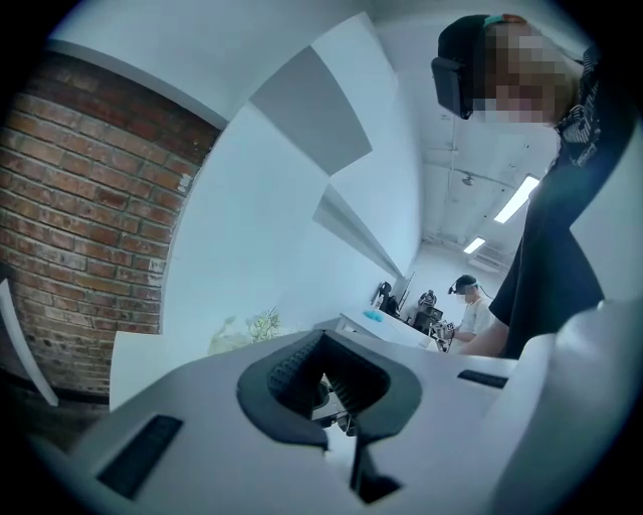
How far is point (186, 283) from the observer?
1.108 feet

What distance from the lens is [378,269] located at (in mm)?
2235

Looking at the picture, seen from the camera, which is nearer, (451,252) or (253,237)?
(253,237)

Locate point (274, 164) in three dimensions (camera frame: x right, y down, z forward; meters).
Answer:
(-0.145, -0.286, 0.413)

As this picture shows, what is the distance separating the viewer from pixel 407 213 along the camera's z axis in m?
1.922

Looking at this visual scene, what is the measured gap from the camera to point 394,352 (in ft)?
0.240

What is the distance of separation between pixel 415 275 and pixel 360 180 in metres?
4.579

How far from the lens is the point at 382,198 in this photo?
1.130 m

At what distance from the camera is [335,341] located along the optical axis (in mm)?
92

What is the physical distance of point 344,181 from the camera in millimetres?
717

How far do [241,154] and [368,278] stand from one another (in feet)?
6.420

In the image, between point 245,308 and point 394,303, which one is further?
point 394,303

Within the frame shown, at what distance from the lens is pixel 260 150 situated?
0.364 m

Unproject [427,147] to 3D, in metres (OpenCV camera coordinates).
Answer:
(1.440, -1.498, 1.542)

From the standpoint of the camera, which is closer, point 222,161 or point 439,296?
point 222,161

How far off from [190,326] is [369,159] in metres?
1.175

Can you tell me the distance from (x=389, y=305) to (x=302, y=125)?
281.8 cm

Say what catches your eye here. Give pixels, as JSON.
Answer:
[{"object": "brick wall", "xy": [90, 200]}]
